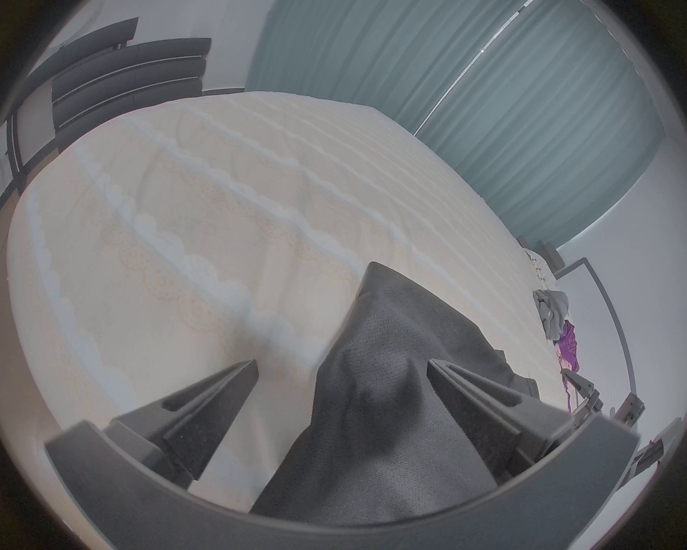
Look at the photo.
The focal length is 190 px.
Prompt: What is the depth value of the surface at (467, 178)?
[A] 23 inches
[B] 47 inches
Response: [B]

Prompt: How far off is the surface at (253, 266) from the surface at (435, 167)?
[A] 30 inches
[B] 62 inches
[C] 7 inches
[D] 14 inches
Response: [A]

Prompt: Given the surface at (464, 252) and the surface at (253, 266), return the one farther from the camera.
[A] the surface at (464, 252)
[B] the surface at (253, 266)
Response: [A]

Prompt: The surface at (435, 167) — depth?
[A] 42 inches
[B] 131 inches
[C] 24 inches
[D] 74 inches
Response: [C]

